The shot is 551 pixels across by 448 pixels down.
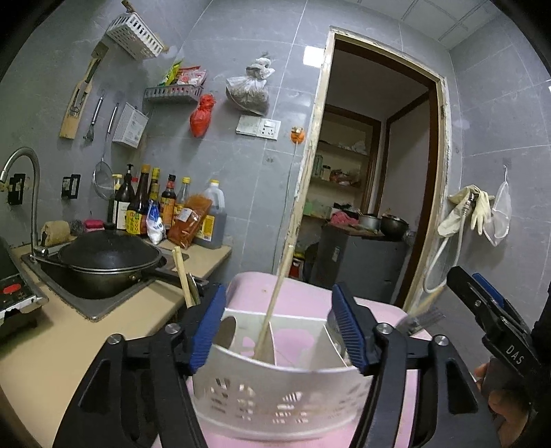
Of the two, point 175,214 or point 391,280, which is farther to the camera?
point 391,280

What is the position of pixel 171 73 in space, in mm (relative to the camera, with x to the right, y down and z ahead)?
(-463, -703, 647)

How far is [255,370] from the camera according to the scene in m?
0.118

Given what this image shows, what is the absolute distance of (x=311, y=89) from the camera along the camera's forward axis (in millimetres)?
760

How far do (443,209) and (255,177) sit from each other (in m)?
0.937

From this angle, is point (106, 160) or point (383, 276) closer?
point (106, 160)

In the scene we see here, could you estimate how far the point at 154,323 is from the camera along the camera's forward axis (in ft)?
0.915

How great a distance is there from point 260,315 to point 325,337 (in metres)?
0.069

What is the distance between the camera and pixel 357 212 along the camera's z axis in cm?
202.6

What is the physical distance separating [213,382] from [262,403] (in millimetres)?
41

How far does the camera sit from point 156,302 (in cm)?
33.6

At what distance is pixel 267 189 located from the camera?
826mm

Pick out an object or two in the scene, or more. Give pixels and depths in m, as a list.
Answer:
- white utensil holder (276,389): 0.120 m

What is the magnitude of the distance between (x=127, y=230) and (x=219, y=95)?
2.199 ft

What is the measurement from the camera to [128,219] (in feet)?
2.017

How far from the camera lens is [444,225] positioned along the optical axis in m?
0.750

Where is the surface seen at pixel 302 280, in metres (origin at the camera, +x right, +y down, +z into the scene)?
(0.234, 0.430, 1.869)

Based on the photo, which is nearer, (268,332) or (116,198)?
(268,332)
